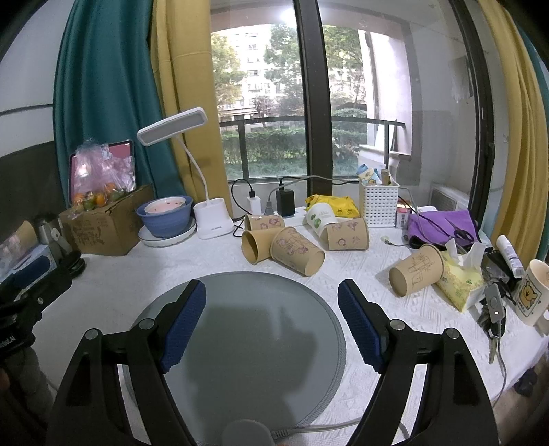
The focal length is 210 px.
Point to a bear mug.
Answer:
(532, 295)

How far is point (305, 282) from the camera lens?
1.180 ft

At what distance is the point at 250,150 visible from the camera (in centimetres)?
67.1

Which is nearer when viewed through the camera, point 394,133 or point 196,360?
point 196,360

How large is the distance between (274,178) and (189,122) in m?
0.383

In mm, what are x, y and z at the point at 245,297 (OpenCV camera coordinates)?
(-42, 120, 331)

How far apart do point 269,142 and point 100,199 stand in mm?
545

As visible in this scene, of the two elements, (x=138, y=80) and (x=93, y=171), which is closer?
(x=138, y=80)

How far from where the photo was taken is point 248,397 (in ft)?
0.571

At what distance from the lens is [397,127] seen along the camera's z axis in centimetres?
152.6

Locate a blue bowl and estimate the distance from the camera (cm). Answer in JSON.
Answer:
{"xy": [166, 214], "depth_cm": 47.8}

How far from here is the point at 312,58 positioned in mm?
484

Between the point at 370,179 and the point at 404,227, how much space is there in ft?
0.517

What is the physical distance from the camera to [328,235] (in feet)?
1.386

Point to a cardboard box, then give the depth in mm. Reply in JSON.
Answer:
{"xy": [106, 223], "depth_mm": 406}

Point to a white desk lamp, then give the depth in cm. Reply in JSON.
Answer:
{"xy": [213, 220], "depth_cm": 56.8}

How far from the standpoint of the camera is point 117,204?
435mm

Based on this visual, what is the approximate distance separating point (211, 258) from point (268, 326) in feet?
0.745

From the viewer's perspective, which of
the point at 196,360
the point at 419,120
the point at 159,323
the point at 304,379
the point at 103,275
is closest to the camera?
the point at 159,323

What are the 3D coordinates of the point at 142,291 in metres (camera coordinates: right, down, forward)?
(-0.251, 0.130, 0.341)

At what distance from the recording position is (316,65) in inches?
19.38

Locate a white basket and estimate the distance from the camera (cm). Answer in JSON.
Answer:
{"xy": [379, 202], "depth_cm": 48.7}

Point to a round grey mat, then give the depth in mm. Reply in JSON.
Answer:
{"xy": [254, 340], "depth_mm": 253}
